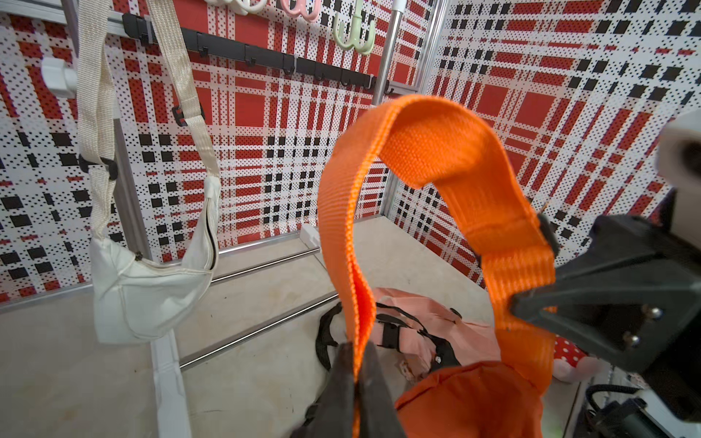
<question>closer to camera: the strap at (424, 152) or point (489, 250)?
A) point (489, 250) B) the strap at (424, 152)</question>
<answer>B) the strap at (424, 152)</answer>
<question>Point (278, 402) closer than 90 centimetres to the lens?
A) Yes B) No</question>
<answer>A) Yes</answer>
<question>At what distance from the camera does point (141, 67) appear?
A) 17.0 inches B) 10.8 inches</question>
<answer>A) 17.0 inches</answer>
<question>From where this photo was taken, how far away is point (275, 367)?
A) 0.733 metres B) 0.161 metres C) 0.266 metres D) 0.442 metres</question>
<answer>D) 0.442 metres</answer>
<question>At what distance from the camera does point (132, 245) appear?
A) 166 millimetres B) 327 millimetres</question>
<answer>B) 327 millimetres</answer>
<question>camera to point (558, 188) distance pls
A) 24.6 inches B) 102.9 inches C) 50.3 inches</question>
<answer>A) 24.6 inches</answer>
